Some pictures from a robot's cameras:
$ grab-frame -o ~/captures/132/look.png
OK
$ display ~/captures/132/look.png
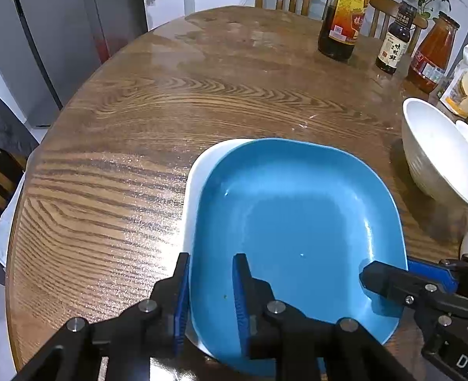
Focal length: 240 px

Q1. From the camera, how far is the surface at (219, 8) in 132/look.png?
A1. 45.1 cm from the camera.

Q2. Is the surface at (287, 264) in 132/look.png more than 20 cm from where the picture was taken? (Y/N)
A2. N.

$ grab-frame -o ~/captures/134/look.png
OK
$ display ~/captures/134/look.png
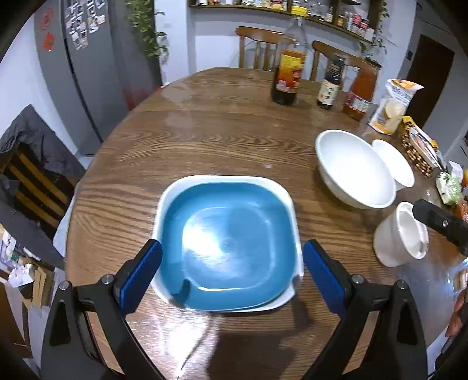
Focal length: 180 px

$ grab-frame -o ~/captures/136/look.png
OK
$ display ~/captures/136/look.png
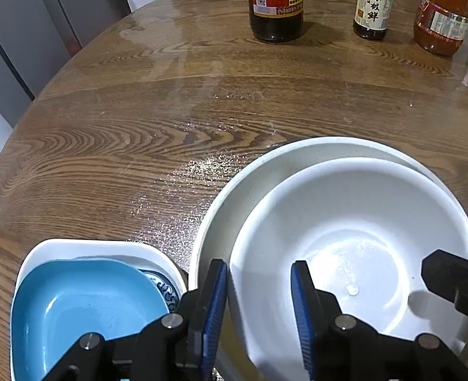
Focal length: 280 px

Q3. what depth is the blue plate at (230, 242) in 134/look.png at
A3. 18.3 cm, roughly.

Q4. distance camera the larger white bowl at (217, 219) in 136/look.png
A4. I'd say 12.8 cm.

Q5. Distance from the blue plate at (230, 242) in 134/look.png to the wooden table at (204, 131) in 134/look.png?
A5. Somewhere around 20.4 cm.

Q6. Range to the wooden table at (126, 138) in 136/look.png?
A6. 24.6 cm or so.

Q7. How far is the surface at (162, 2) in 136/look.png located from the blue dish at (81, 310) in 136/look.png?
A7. Somewhere around 51.0 cm.

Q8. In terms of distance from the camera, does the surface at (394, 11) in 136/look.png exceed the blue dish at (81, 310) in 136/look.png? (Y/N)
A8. Y.

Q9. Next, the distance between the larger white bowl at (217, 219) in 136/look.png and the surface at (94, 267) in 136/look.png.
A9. Somewhere around 8.9 cm.

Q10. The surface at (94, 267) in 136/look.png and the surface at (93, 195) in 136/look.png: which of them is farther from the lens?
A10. The surface at (93, 195) in 136/look.png, I'd say.

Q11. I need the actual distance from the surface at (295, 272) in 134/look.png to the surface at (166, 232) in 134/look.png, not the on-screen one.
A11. It comes to 13.1 cm.

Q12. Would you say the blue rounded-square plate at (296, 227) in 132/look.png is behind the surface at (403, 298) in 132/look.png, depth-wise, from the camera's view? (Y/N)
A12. Y.

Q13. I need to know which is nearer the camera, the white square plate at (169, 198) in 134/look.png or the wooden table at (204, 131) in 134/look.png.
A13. That would be the white square plate.

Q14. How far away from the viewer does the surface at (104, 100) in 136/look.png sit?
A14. The surface at (104, 100) in 136/look.png sits about 28.5 cm away.

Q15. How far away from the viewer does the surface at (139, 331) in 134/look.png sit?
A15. Maybe 12.6 cm.

